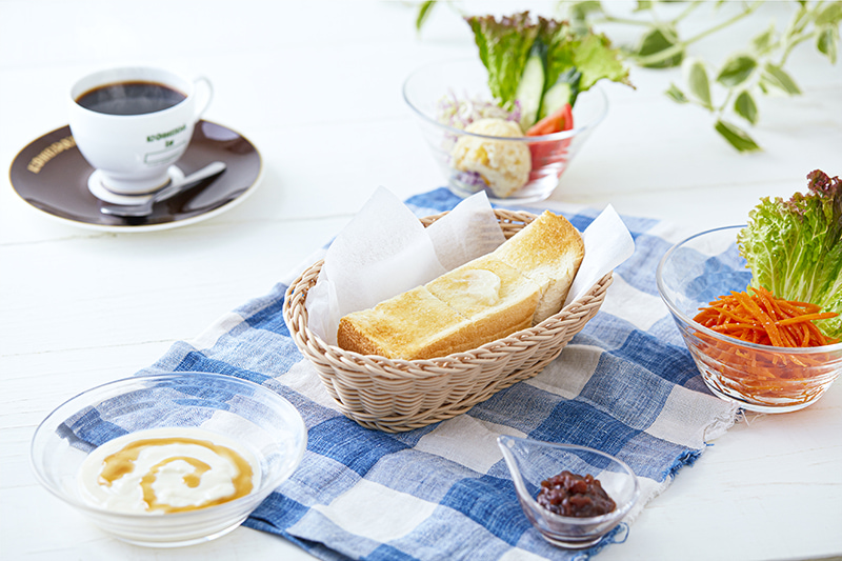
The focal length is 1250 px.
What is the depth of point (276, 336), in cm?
78.3
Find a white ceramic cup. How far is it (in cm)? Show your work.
Location: (139, 134)
Edge pixels: (85, 159), (212, 86)
Apparent span = √((212 - 85)² + (159 - 86)²) = 146 px
Real span ≈ 10.1 cm
Distance from the camera = focal length × real span / apparent span = 1250 × 10.1 / 146 = 86.5 cm
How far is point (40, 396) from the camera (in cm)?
73.8
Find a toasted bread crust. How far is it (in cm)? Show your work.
Location: (474, 298)
Edge pixels: (345, 348), (583, 249)
Apparent span = √((583 - 345)² + (348 - 249)²) = 258 px
Real span ≈ 15.0 cm
Distance from the camera = focal length × real span / apparent span = 1250 × 15.0 / 258 = 72.7 cm
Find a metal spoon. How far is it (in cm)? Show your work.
Location: (163, 193)
Edge pixels: (103, 214), (224, 166)
Apparent span = √((224 - 103)² + (214 - 166)²) = 130 px
Real span ≈ 9.3 cm
Distance from the camera = focal length × real span / apparent span = 1250 × 9.3 / 130 = 89.4 cm
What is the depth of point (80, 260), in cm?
85.8
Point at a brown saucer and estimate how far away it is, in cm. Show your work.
Location: (78, 205)
Edge pixels: (13, 184), (259, 176)
Apparent span = √((259 - 13)² + (184 - 176)²) = 246 px
Real span ≈ 18.0 cm
Distance from the camera = focal length × real span / apparent span = 1250 × 18.0 / 246 = 91.5 cm
